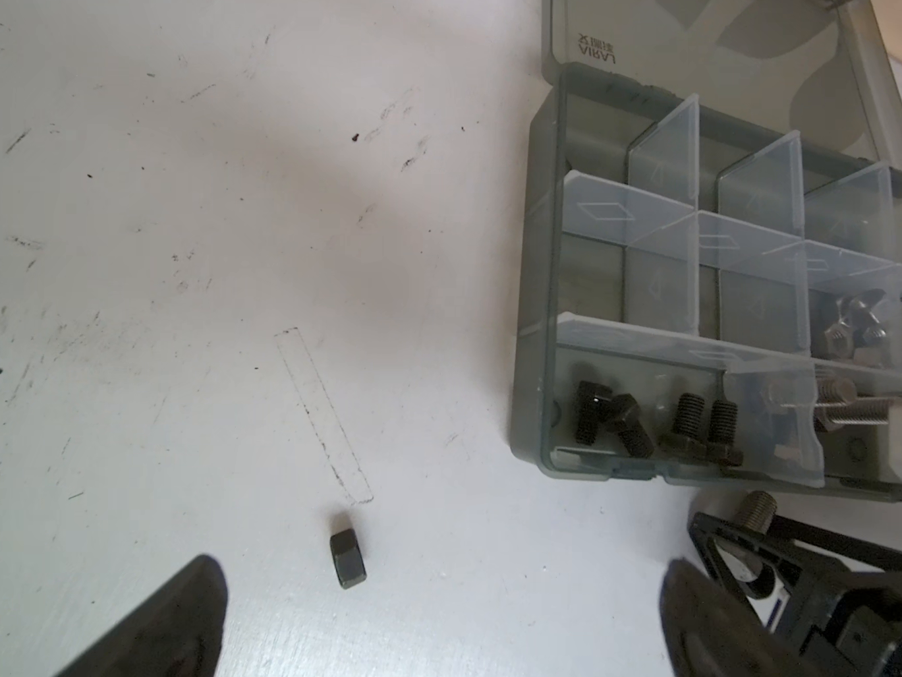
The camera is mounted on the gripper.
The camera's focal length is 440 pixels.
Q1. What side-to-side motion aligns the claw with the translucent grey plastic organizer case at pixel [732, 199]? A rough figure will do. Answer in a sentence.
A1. The side offset from the fingertips to the translucent grey plastic organizer case at pixel [732, 199] works out to 20 cm right.

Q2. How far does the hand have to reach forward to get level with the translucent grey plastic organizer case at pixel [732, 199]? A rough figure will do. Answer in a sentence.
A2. The approach depth from the fingertips to the translucent grey plastic organizer case at pixel [732, 199] is about 24 cm.

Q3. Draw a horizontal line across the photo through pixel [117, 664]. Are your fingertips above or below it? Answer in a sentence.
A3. In the photo, the fingertips are above pixel [117, 664].

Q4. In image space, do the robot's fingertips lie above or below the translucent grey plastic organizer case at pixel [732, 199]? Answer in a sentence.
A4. The robot's fingertips appear below the translucent grey plastic organizer case at pixel [732, 199] in the image.

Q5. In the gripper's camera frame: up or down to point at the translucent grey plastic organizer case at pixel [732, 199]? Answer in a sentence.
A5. To line up on the translucent grey plastic organizer case at pixel [732, 199], the camera view shows the gripper should go up.

